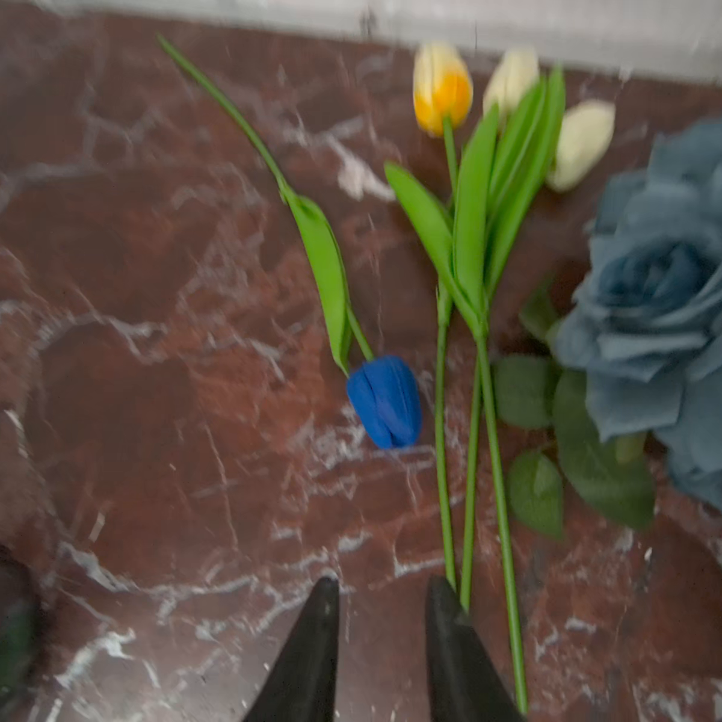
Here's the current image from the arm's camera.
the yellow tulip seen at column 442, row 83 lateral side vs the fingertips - Right.
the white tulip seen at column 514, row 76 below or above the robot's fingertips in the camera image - Above.
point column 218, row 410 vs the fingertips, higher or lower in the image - Higher.
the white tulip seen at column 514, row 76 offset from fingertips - Right by 72 millimetres; up by 120 millimetres; forward by 203 millimetres.
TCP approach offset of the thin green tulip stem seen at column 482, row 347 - 134 millimetres.
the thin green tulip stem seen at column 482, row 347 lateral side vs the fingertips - Right.
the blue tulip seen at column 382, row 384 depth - 199 millimetres.
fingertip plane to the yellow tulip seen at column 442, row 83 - 200 millimetres.
